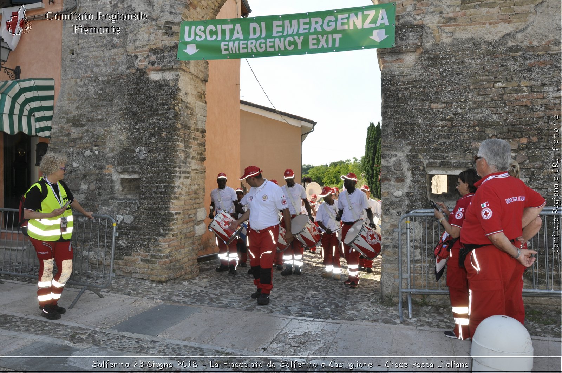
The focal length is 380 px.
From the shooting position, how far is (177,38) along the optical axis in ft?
20.3

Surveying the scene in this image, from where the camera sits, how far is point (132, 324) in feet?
14.2

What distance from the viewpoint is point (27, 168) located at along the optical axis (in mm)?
7922

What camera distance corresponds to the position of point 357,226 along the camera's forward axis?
18.9ft

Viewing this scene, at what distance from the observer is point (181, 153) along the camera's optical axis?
623cm

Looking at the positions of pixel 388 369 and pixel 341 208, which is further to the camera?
pixel 341 208

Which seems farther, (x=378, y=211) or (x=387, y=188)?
(x=378, y=211)

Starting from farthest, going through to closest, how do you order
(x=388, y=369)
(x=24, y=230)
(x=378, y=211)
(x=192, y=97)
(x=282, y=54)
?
1. (x=378, y=211)
2. (x=192, y=97)
3. (x=282, y=54)
4. (x=24, y=230)
5. (x=388, y=369)

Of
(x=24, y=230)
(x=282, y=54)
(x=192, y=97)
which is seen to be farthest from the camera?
(x=192, y=97)

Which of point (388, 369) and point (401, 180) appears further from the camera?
point (401, 180)

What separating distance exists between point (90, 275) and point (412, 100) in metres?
5.69

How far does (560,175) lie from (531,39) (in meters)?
1.75

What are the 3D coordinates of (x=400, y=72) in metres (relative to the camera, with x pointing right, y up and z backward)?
(1.62, 1.53, -5.12)

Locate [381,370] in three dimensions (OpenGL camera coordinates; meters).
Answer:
(0.88, -1.61, -3.32)

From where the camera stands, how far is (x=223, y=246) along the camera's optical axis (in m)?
7.20

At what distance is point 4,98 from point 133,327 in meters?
4.95

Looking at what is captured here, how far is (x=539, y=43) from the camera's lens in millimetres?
4762

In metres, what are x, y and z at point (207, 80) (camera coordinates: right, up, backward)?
(-1.36, 1.96, -7.00)

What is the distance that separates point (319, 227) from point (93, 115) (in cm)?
445

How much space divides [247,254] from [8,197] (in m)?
5.10

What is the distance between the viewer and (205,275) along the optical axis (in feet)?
22.2

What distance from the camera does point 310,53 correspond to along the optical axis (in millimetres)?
5344

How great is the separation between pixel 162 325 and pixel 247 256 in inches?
141
